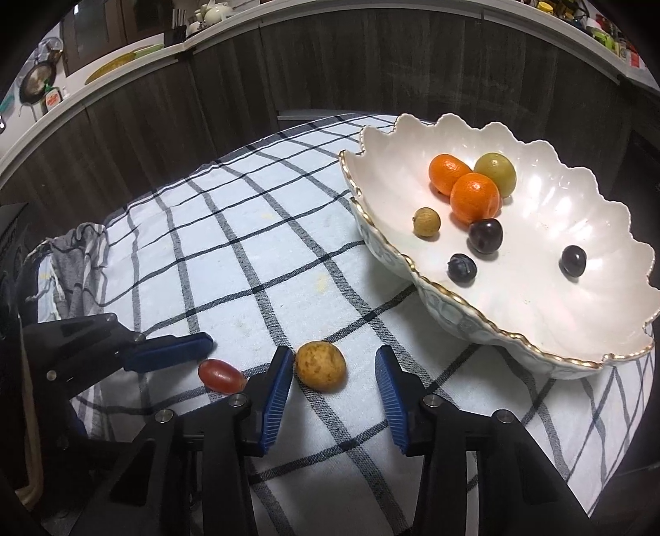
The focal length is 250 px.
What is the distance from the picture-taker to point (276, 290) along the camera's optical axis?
0.18 metres

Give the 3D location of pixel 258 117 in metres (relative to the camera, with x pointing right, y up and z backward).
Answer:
(-0.259, 0.569, -0.702)

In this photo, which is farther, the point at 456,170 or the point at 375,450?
the point at 456,170

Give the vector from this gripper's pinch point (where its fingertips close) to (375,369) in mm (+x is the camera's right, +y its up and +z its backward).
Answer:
(21, -9, 0)

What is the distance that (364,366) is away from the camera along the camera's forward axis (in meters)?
0.14

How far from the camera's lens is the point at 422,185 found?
0.22 m

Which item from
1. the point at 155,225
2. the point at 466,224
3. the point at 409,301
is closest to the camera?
the point at 409,301

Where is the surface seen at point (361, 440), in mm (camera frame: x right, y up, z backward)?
(14, -79, -112)

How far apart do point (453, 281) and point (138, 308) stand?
25.1 centimetres

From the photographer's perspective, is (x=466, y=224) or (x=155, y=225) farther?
(x=155, y=225)

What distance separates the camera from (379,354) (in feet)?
0.38

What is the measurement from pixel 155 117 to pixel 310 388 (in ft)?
3.21

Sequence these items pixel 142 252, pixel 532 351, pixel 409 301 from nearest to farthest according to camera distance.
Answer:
pixel 532 351, pixel 409 301, pixel 142 252

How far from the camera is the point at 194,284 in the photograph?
0.18 meters

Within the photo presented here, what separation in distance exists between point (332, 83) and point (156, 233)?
1.957 ft

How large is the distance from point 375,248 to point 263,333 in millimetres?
87

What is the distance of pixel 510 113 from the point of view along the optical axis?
1.227 feet

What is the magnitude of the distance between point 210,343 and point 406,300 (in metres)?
0.13

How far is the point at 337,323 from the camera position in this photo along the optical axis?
157mm

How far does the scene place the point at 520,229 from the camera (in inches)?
7.40

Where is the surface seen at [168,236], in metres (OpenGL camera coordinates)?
(-0.178, 0.053, -0.229)

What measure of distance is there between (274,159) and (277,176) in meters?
0.05

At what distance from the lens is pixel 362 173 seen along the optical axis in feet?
0.56

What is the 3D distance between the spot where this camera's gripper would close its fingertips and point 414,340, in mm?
50

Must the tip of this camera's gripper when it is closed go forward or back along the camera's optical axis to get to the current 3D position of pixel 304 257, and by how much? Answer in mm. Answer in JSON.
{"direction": "forward", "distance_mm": 64}

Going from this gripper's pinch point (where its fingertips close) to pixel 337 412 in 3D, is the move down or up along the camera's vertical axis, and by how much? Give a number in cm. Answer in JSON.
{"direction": "down", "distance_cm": 3.1}

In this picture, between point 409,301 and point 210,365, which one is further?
point 409,301
